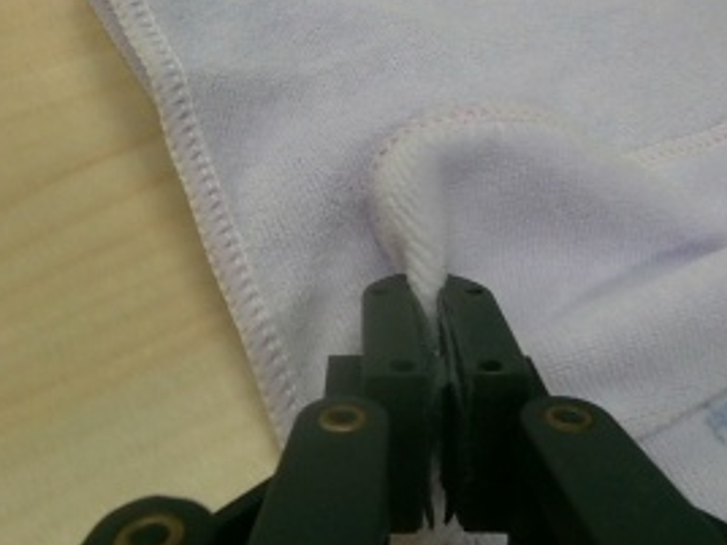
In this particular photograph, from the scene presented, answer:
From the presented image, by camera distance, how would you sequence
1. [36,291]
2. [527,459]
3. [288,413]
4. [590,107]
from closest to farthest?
[527,459] < [288,413] < [36,291] < [590,107]

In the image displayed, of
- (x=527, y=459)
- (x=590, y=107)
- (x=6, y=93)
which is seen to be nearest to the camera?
(x=527, y=459)

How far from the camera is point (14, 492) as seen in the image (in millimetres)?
97

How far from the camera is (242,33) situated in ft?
0.458

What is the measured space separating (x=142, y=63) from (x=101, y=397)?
0.217 ft

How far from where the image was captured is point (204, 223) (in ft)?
0.336

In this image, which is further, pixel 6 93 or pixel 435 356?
pixel 6 93

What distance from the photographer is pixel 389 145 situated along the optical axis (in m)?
0.127

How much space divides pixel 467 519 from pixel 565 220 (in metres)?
0.075

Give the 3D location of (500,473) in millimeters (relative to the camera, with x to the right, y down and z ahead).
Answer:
(18, 27, 77)

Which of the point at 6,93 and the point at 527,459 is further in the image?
the point at 6,93

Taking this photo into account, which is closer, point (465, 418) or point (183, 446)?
point (465, 418)

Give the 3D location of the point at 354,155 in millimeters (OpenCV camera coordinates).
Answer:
(-2, -25, 126)

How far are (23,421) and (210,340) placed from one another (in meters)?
0.037

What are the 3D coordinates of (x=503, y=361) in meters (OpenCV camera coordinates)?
(0.019, 0.012, 0.078)

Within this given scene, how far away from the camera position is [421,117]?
0.136m

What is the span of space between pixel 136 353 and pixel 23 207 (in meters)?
0.042

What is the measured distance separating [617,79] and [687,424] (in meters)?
0.101

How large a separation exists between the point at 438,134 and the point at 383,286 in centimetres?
4.3

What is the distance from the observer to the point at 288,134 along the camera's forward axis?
126 millimetres

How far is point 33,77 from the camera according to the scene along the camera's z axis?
0.138 meters

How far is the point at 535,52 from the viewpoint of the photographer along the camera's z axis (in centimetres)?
16.7

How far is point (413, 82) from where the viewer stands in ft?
0.482
